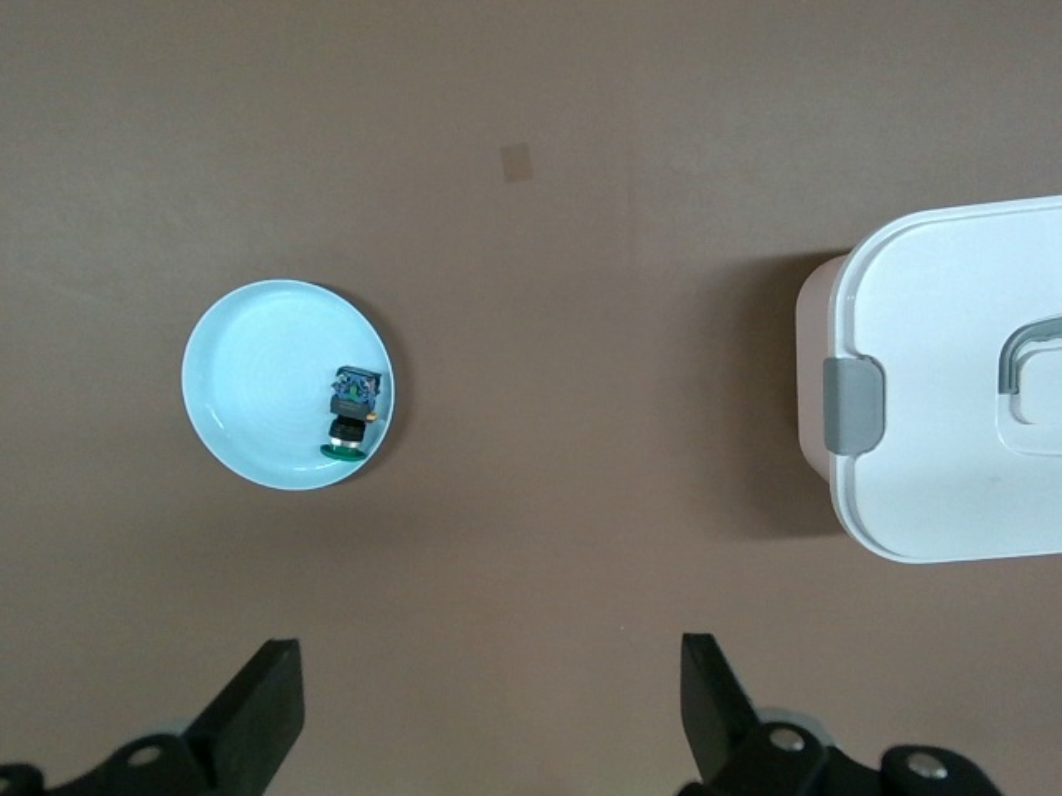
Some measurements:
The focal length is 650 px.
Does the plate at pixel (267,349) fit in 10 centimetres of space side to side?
no
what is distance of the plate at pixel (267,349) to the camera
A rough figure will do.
approximately 57 centimetres
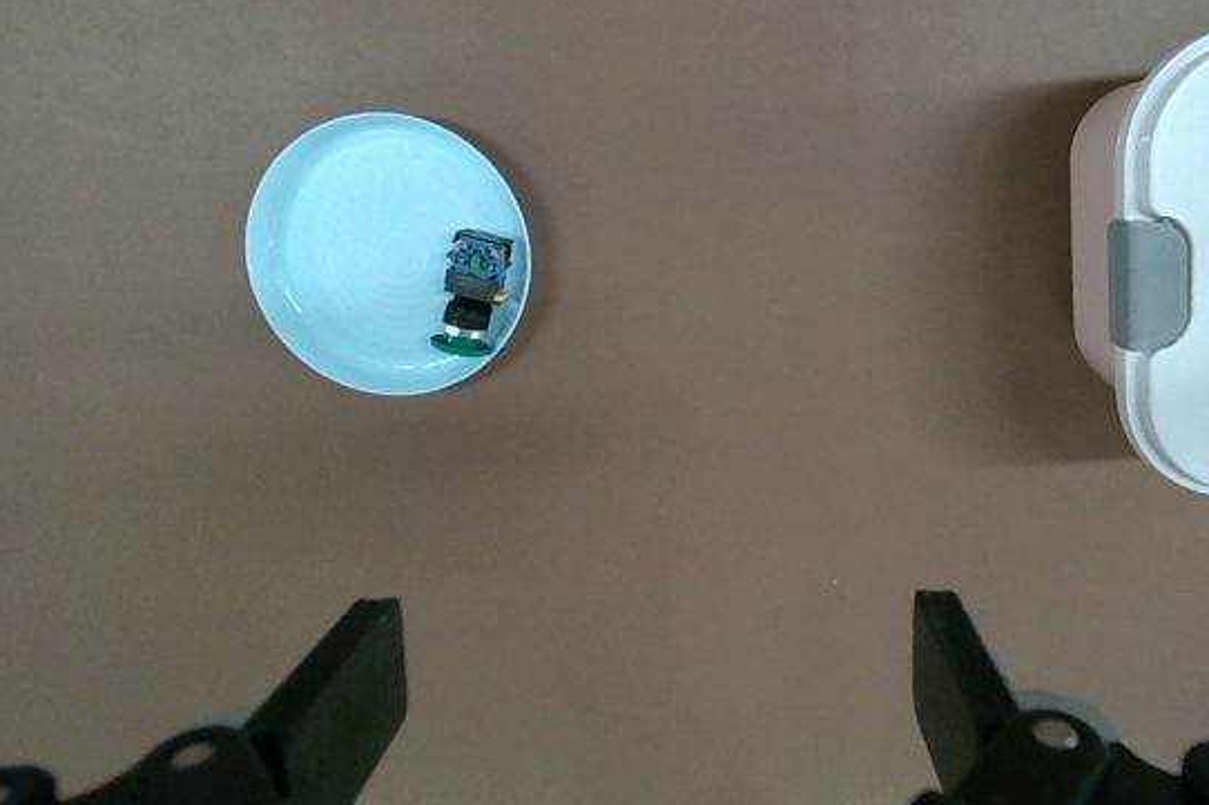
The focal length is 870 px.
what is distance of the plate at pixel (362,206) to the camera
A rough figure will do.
approximately 57 centimetres
